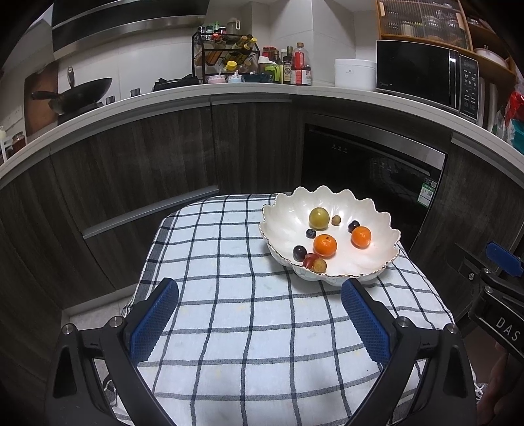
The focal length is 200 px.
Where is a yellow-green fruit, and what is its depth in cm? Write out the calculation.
Position in the image: (319, 216)
Endpoints: (308, 218), (329, 218)
Size in pixels = 329 − 308 = 21 px
Real size ≈ 4.8 cm
Distance from the camera = focal length × real size ÷ size in pixels = 200 × 4.8 ÷ 21 = 45.7 cm
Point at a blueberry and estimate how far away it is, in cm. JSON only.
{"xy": [299, 252], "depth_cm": 36.9}
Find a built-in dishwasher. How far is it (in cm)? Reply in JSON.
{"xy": [386, 167], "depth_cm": 54.9}
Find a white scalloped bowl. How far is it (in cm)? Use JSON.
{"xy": [284, 223], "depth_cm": 45.3}
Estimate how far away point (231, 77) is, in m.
0.810
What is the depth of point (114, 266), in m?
0.677
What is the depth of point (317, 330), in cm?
26.3
